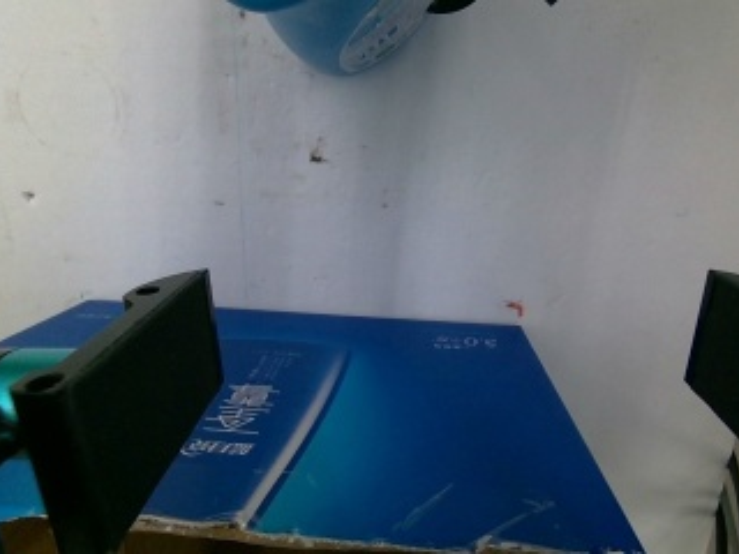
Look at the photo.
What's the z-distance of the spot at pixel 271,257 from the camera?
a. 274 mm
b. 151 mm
a.
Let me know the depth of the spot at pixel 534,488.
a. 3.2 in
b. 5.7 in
b.
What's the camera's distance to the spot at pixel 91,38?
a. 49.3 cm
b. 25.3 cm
b.
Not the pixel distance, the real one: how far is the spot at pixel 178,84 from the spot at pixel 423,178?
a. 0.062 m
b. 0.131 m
b.
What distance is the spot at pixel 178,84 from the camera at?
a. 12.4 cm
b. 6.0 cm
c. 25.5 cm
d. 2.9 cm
c.
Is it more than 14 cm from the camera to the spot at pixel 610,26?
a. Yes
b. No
a.
